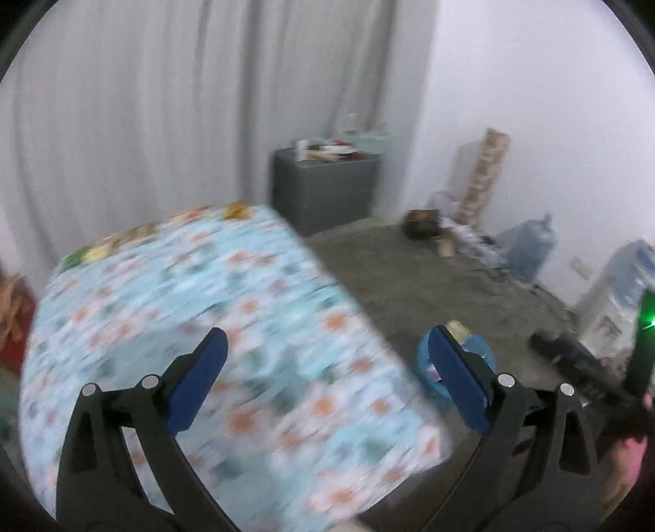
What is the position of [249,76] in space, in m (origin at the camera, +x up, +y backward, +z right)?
(0.816, -0.853, -0.351)

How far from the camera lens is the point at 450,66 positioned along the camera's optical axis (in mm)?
1024

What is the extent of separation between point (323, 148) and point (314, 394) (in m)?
1.257

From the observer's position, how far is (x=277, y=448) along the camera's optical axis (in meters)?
0.189

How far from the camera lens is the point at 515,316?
3.394 feet

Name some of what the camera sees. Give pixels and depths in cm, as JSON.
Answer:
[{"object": "white curtain", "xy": [143, 123], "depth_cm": 68.5}, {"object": "floral cloth", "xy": [234, 348], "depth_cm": 27.3}]

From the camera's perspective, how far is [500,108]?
115.4cm

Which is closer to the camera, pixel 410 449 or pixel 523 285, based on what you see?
pixel 410 449

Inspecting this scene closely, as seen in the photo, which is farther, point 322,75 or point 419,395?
point 322,75

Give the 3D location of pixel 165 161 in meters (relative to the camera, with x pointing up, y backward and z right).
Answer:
(0.425, -0.844, -0.695)

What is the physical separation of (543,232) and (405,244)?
0.892 meters

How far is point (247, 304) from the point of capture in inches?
13.01

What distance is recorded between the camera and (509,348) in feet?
2.887

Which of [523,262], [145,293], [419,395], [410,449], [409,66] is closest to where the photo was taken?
[410,449]

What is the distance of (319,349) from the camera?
0.292m

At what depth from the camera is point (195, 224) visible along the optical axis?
44.2 centimetres

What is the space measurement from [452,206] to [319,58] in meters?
1.261

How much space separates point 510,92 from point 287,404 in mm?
1944
